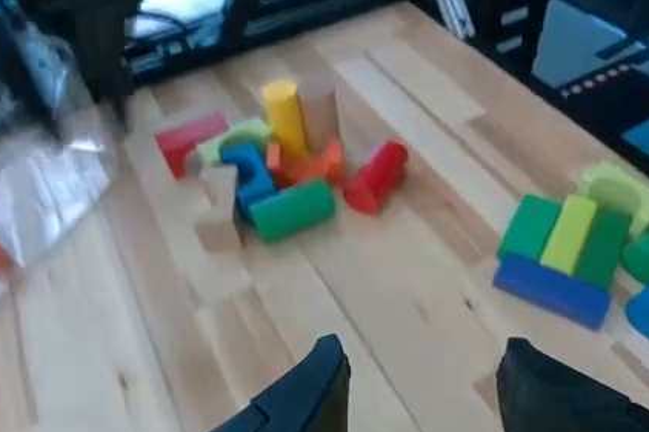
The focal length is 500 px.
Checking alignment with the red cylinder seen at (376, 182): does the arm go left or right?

left

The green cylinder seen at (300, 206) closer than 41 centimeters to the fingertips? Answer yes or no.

Yes

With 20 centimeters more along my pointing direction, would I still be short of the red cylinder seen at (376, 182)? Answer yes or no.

Yes

